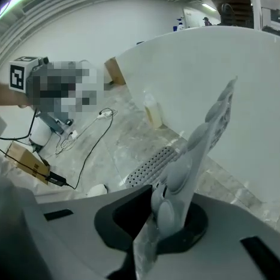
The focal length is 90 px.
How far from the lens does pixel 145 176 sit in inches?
20.42

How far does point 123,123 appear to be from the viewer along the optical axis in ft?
3.108

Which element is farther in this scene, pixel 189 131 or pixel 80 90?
pixel 80 90

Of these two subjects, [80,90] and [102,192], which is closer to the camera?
[102,192]

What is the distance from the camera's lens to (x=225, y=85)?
0.548 ft

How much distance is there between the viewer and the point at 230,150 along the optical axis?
0.270 m

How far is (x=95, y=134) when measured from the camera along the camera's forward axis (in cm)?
102.4

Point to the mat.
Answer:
(193, 154)

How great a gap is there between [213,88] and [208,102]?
59 millimetres

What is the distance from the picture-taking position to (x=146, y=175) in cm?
52.0

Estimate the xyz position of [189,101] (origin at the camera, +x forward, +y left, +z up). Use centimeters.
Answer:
(33.4, -20.9, 16.7)

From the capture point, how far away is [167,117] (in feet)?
1.961

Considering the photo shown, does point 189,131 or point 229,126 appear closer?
point 229,126

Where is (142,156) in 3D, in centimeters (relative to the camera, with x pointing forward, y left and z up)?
(61.8, -1.5, -11.5)

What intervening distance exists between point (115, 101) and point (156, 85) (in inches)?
45.79

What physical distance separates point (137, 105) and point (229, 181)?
1.080 meters

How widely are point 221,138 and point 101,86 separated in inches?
95.46

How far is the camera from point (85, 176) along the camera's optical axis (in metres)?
0.701
